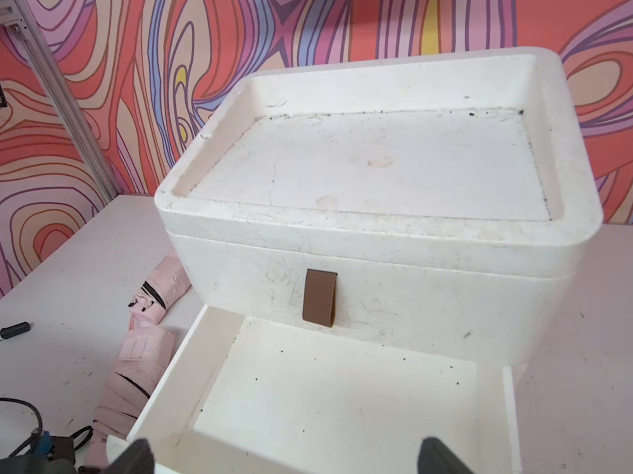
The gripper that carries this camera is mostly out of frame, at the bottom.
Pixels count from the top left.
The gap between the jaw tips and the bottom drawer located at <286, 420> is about 21.5 centimetres.
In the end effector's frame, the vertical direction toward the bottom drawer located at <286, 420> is down.
